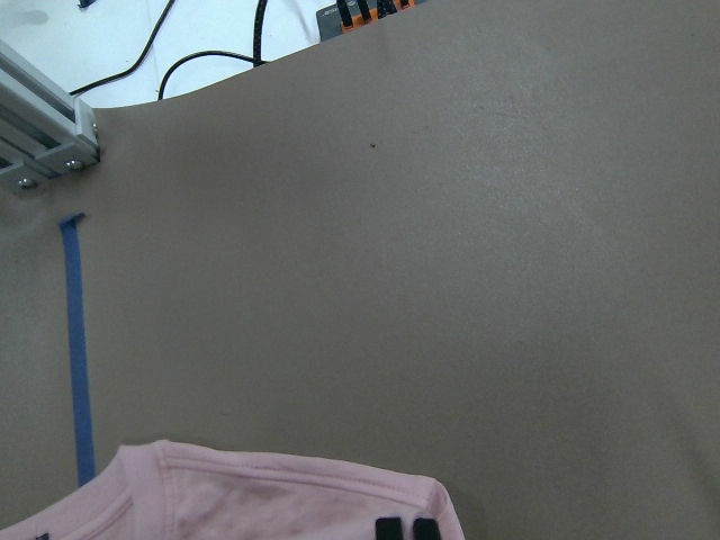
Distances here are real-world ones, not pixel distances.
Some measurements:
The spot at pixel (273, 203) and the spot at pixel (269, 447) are one hundred twenty-seven millimetres apart.
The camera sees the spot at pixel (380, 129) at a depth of two hundred eighty-four millimetres.
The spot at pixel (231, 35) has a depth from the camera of four hundred sixty-two millimetres.
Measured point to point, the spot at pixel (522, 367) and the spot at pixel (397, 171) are one hundred seventeen millimetres apart.
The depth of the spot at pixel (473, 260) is two hundred fifty-two millimetres.
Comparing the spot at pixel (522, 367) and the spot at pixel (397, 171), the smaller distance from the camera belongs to the spot at pixel (522, 367).
